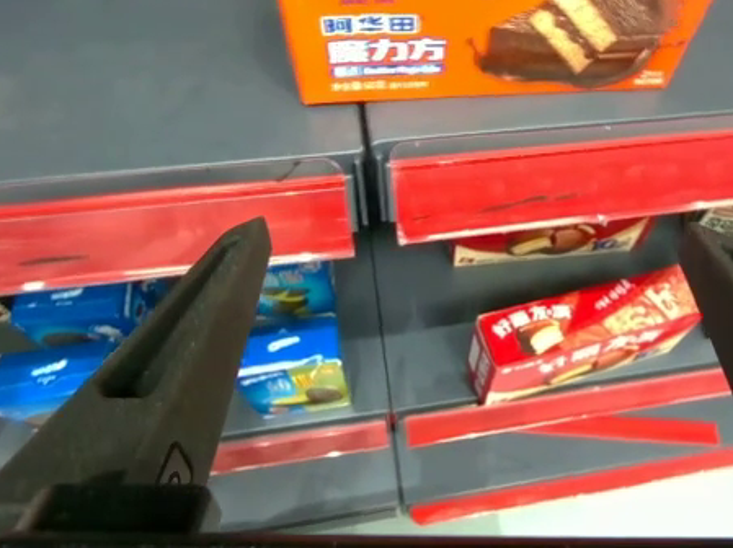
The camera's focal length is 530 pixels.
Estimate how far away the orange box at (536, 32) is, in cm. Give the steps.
Real size ≈ 18.4 cm
Opposite edges: (286, 32), (693, 32)
Size in pixels = 693 - 286 = 407 px
Distance from the camera = focal length * real size / size in pixels = 530 * 18.4 / 407 = 24.0 cm
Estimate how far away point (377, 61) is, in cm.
24.4
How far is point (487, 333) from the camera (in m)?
0.531
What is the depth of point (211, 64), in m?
0.267
